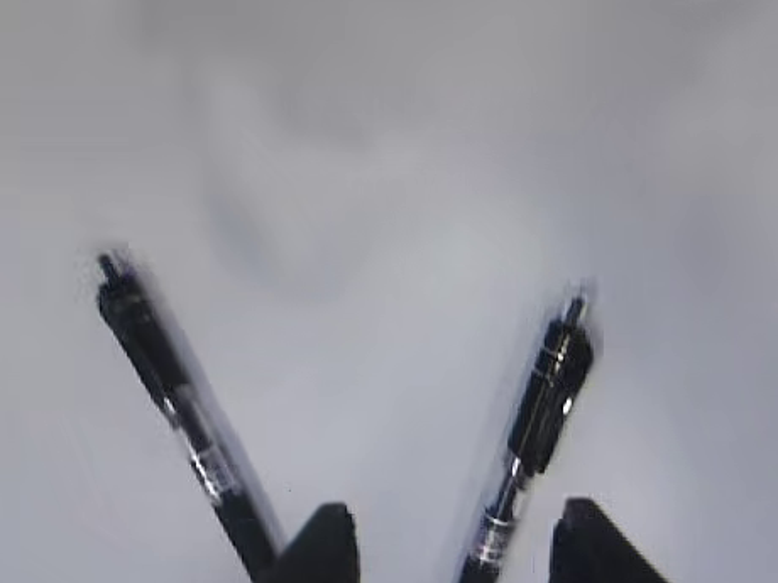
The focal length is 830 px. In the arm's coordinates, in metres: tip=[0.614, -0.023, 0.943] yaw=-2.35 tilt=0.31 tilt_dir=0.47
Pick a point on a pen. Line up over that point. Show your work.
Pen: at (564, 359)
Where the gripper would land: (574, 293)
Offset right in the image ≈ -0.001 m
Offset up in the image ≈ -0.018 m
Image right, in the arm's axes = (cos(yaw), sin(yaw)) = (cos(-2.35), sin(-2.35)) = (-0.703, -0.711)
Image up, in the arm's axes = (-sin(yaw), cos(yaw)) = (0.711, -0.703)
Move = offset right · image right + offset up · image up = -0.001 · (-0.703, -0.711) + (-0.018) · (0.711, -0.703) = (-0.012, 0.013) m
Target = tip + move = (0.614, -0.023) + (-0.012, 0.013) = (0.602, -0.010) m
Length of the move = √((-0.012)² + 0.013²) = 0.018 m
Lined up to begin with (within 0.02 m)? 0.018 < 0.02, so yes
